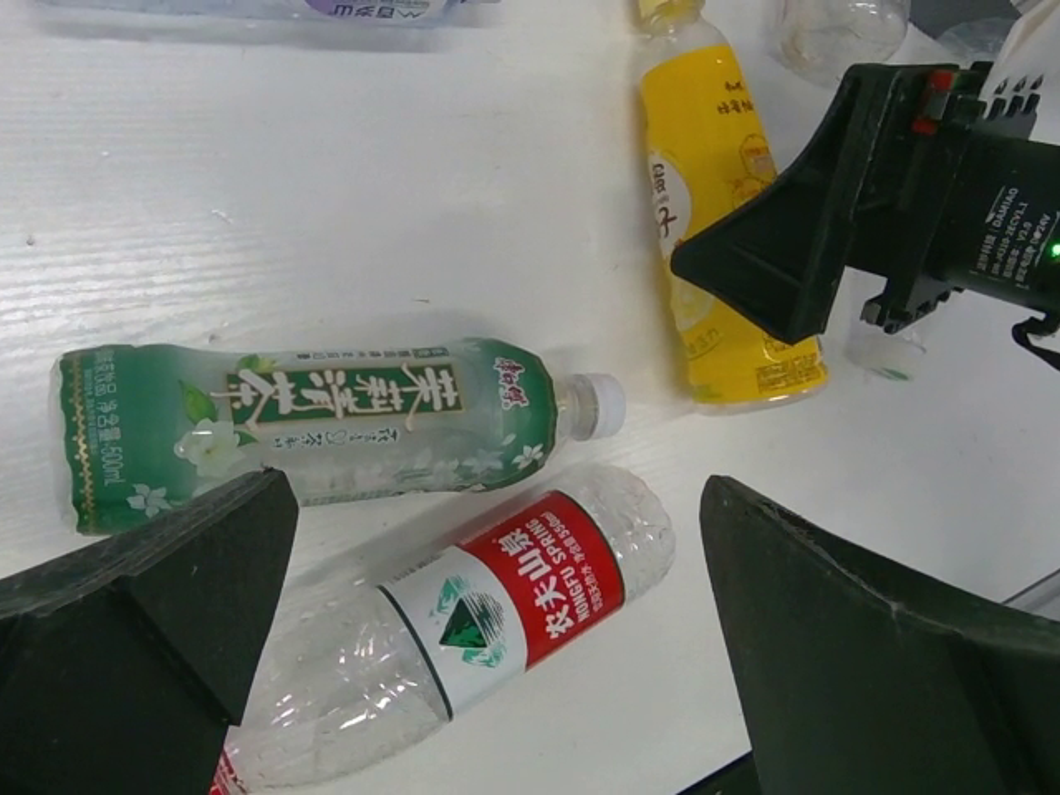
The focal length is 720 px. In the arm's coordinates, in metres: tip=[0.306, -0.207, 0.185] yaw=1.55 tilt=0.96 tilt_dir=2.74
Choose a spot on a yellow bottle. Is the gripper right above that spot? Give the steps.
Yellow bottle: pixel (752, 371)
Where the gripper would land: (353, 443)
Gap right in the picture ≈ 0.189 m
Gap up in the picture ≈ 0.027 m
Picture right, in the arm's axes = (cos(yaw), sin(yaw)) = (cos(1.55), sin(1.55)) = (0.021, 1.000)
Picture up, in the arm's axes = (-sin(yaw), cos(yaw)) = (-1.000, 0.021)
Move = gap right × picture right + gap up × picture up = 0.189 × (0.021, 1.000) + 0.027 × (-1.000, 0.021) = (-0.023, 0.190) m
New position = tip + move = (0.306, -0.207) + (-0.023, 0.190) = (0.283, -0.017) m
Distance to move = √((-0.023)² + 0.190²) = 0.191 m
Lined up (within 0.02 m)? 0.191 ≥ 0.02, so no
